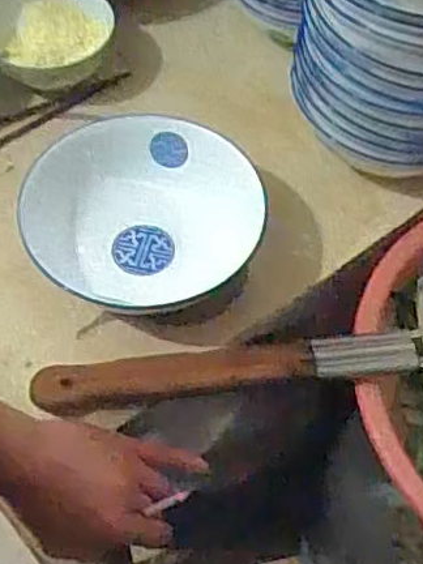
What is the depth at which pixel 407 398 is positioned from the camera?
82.7 centimetres

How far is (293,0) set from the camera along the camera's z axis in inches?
32.23

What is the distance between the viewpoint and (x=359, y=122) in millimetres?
729

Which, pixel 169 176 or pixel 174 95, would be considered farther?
pixel 174 95

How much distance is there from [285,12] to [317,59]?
0.524 ft

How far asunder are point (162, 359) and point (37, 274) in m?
0.150

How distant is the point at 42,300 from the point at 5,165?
0.167 m

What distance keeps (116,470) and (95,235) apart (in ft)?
0.768

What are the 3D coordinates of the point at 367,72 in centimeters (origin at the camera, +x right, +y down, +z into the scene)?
(13.1, -17.6, 66.8)

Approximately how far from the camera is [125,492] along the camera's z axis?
1.997ft

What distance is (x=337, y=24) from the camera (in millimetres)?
659

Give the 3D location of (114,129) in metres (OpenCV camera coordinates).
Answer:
(-0.091, -0.143, 0.754)

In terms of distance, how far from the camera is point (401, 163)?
74.5 centimetres

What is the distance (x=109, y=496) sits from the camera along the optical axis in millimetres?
600

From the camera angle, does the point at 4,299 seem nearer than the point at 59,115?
Yes

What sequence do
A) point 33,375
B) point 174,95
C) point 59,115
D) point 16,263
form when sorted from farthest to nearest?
point 174,95 > point 59,115 > point 16,263 > point 33,375

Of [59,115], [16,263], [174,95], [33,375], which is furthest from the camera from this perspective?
[174,95]

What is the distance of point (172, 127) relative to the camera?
0.749m

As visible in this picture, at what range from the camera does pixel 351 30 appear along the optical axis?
2.127 ft

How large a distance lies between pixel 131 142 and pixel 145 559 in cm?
68.7

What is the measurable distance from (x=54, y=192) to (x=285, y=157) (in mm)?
249

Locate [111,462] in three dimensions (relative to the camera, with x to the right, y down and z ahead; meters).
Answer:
(-0.077, 0.139, 0.626)
